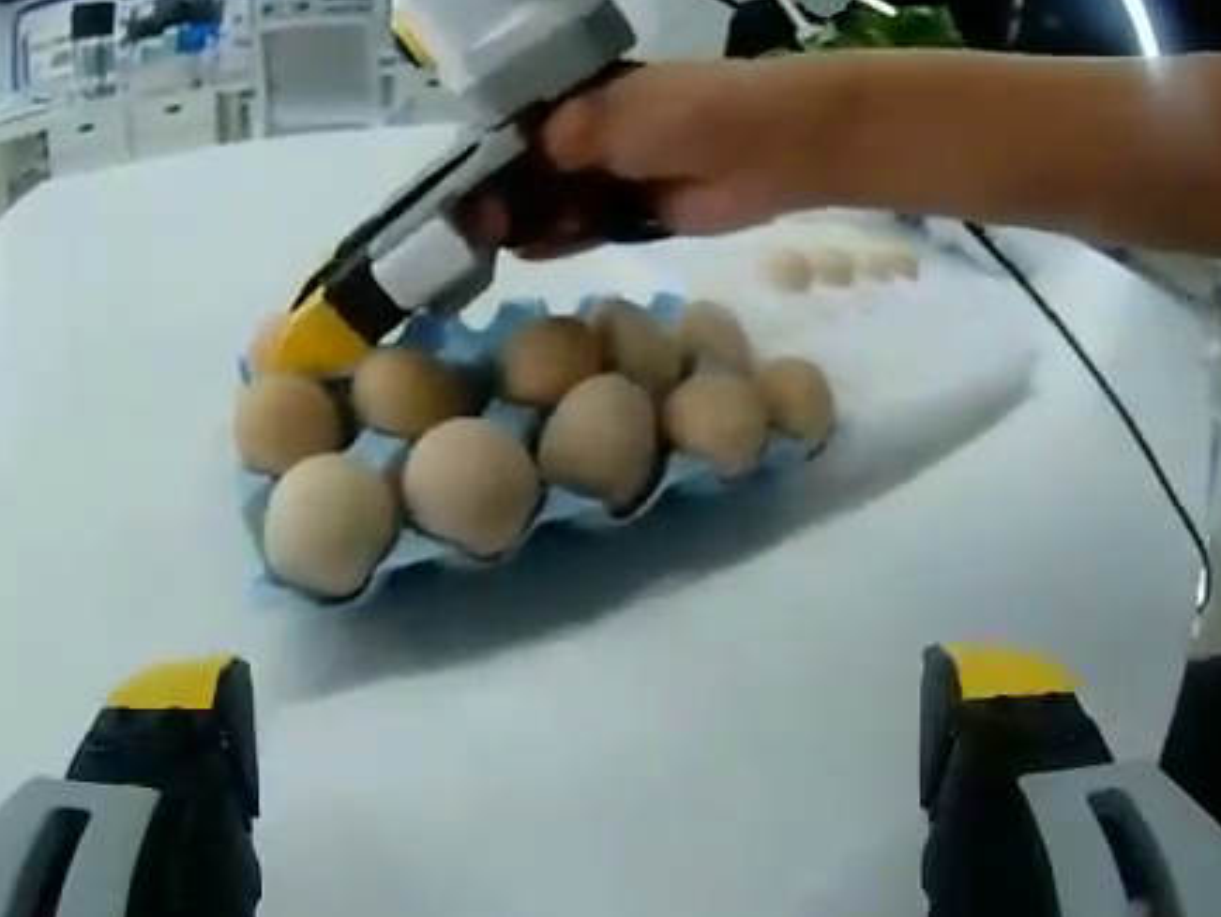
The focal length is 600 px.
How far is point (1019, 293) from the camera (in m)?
0.604
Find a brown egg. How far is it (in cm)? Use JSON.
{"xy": [597, 443], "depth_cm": 19.4}
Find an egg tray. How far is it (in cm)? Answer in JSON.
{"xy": [561, 499], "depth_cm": 18.3}
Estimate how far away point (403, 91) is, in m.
2.279
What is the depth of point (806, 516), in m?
0.239
